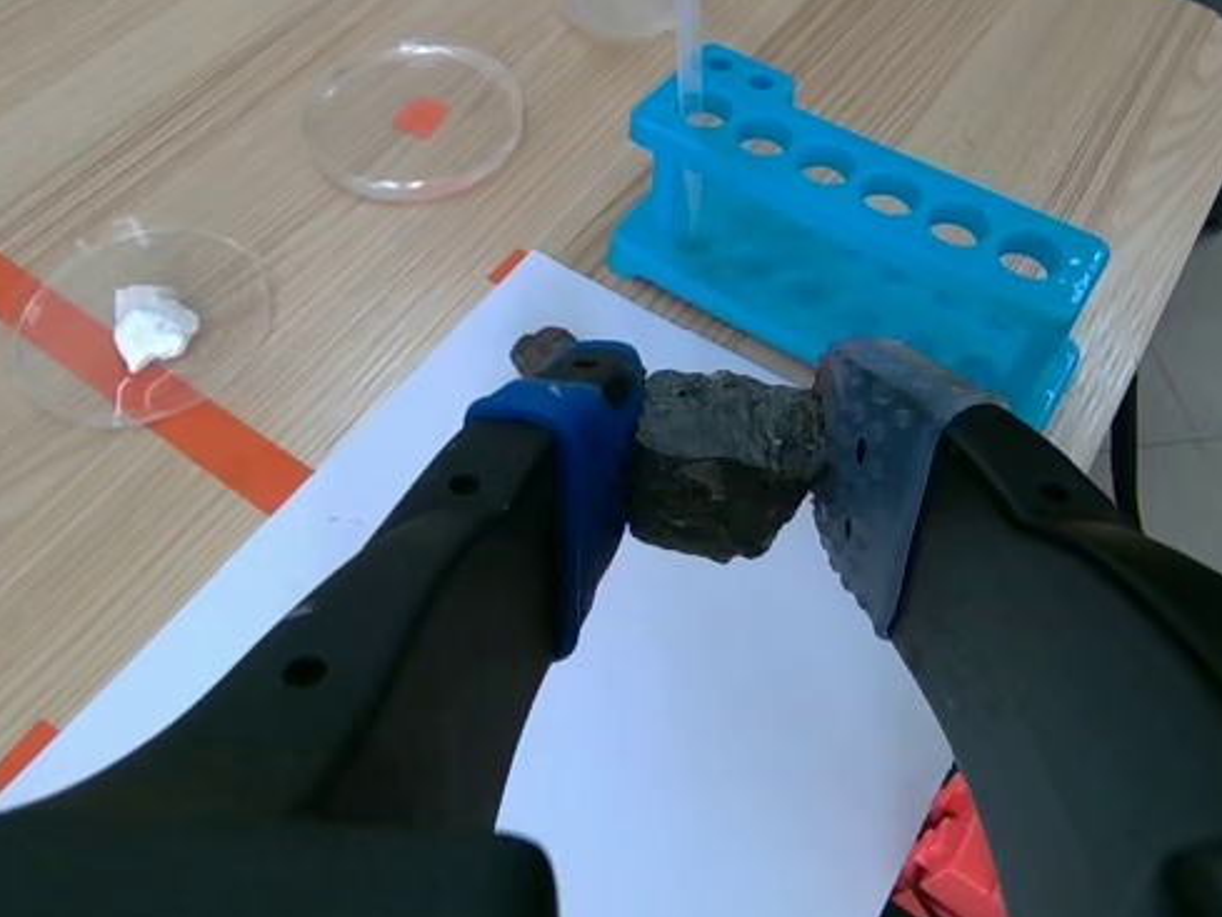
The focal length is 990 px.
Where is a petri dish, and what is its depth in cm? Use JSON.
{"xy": [408, 126], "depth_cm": 41.4}
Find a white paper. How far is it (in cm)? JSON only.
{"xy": [735, 758], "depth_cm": 27.0}
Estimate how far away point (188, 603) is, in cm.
29.5
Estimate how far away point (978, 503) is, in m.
0.105
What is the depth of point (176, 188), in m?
0.394
